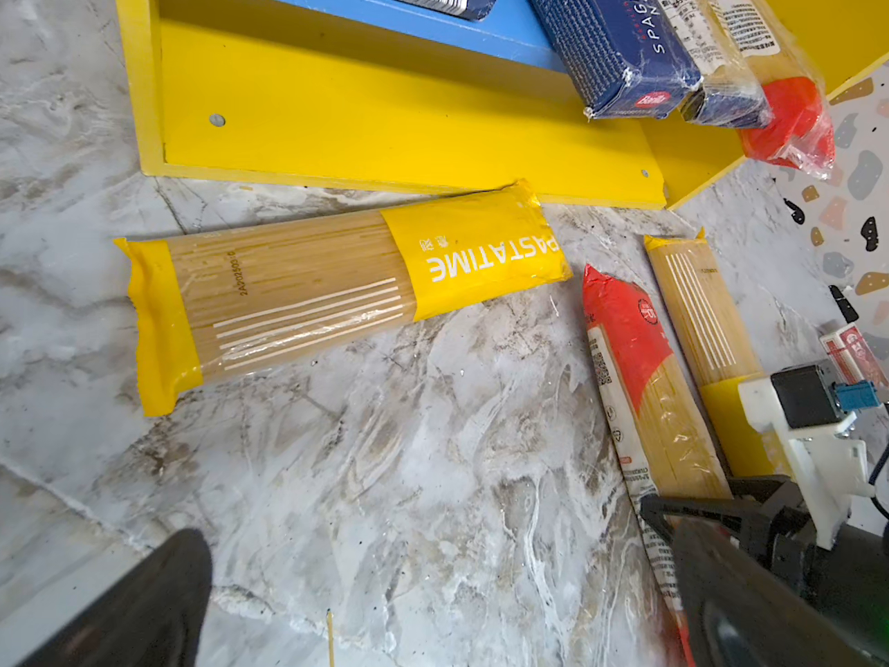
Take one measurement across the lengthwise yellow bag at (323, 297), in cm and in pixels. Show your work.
Real size: about 29.1 cm
Edge pixels: (139, 327), (565, 258)
Apparent size = sqrt((565 - 139)^2 + (327 - 258)^2) = 432 px
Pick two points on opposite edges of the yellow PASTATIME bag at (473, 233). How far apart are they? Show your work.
Real size: about 7.6 cm
Edge pixels: (463, 196), (491, 298)
Apparent size = sqrt((491 - 463)^2 + (298 - 196)^2) = 106 px
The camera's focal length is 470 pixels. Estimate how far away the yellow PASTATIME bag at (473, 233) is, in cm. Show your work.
Distance from the camera = focal length * real size / apparent size = 470 * 7.6 / 106 = 33.7 cm
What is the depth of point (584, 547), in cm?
31.9
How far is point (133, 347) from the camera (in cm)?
24.9
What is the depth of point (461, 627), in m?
0.266
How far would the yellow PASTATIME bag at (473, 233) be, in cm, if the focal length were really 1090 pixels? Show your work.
Distance from the camera = focal length * real size / apparent size = 1090 * 7.6 / 106 = 78.2 cm
